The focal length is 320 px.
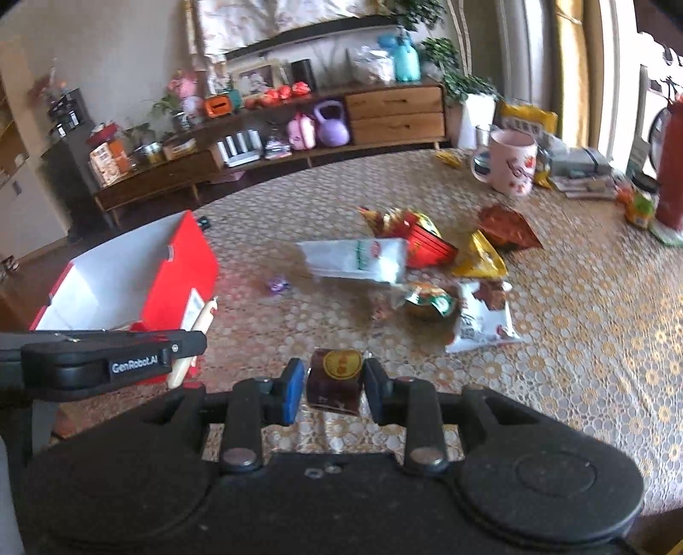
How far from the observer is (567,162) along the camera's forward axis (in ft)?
1.50

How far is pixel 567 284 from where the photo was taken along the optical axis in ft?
1.04

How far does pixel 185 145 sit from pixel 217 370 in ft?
6.21

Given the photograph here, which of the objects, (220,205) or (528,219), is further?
(220,205)

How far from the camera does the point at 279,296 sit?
0.41 m

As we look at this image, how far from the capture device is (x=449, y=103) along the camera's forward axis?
4.500 ft

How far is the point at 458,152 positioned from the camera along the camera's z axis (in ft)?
2.02

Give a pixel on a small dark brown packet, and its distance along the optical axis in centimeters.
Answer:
(335, 380), 13.2 centimeters

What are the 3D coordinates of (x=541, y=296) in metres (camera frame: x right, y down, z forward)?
(0.240, 0.007, 0.315)

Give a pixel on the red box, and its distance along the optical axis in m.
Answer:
(179, 273), 0.351 m

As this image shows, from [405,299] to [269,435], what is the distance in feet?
0.61

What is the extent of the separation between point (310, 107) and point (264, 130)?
368 millimetres

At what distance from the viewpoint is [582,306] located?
11.39 inches

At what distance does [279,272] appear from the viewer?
1.435 feet

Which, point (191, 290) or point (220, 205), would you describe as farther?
point (220, 205)

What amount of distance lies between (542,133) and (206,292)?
589 mm

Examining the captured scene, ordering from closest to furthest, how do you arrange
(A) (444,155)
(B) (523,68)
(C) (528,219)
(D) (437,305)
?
(D) (437,305) < (C) (528,219) < (A) (444,155) < (B) (523,68)

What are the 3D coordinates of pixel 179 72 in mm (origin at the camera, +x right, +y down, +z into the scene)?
(-1022, -1443, 1549)

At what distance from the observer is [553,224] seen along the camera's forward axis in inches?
15.67
